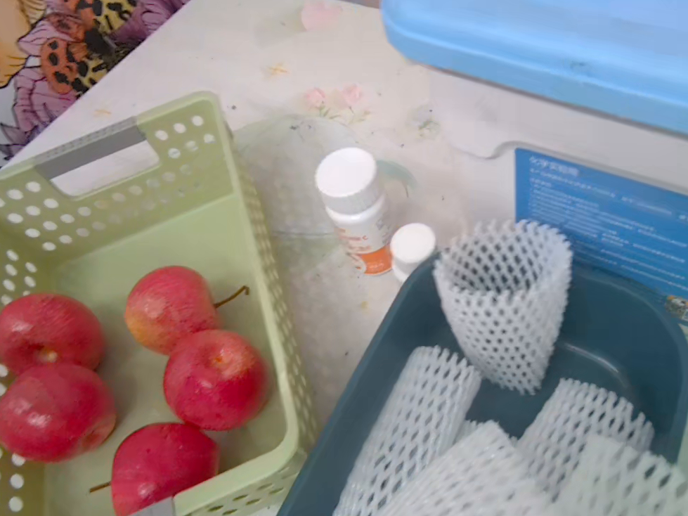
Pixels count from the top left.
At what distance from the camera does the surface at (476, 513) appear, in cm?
17 cm
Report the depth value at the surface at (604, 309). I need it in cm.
25 cm
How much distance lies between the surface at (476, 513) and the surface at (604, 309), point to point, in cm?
15 cm
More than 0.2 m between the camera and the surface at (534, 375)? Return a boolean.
True
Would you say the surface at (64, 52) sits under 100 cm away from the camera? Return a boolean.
True
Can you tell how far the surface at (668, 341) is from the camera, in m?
0.21 m
